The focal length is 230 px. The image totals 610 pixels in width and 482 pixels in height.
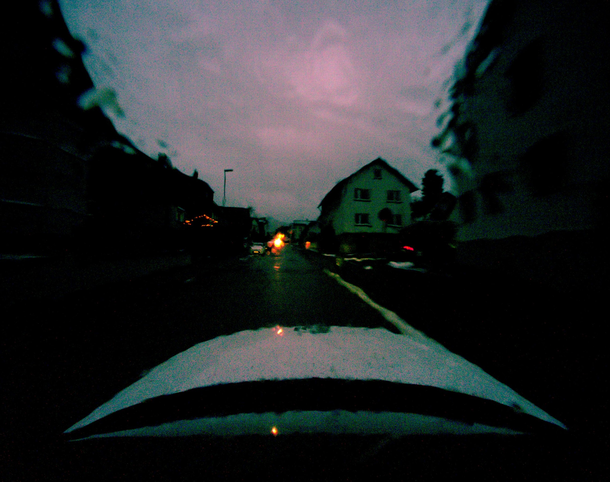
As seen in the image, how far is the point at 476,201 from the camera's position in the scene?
365 inches

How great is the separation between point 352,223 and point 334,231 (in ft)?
15.5

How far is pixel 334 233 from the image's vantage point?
2724cm

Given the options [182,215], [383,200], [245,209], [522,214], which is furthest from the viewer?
[245,209]

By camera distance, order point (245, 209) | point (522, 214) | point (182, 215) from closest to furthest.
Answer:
point (522, 214)
point (182, 215)
point (245, 209)

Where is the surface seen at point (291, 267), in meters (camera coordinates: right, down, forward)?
(-1.08, 1.69, 13.82)

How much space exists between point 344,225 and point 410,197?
920 cm

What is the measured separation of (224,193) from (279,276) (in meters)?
13.5

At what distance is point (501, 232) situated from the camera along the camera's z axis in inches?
292

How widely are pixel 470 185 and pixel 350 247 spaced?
56.0 ft

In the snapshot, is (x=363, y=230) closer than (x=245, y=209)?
Yes

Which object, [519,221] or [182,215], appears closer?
[519,221]

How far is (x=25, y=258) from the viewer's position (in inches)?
213

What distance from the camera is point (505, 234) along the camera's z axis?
283 inches

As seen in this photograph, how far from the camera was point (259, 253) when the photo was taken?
26567mm

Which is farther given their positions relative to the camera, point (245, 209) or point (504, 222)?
point (245, 209)

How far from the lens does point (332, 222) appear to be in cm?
3176

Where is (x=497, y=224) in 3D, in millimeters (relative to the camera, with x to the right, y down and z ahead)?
(6322, -505, 7665)

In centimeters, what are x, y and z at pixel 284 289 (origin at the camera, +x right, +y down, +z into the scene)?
(-84, 167, 767)

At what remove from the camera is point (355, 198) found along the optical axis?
88.6 feet

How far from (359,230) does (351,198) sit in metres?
3.86

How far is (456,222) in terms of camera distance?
11692mm

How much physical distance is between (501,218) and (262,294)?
316 inches
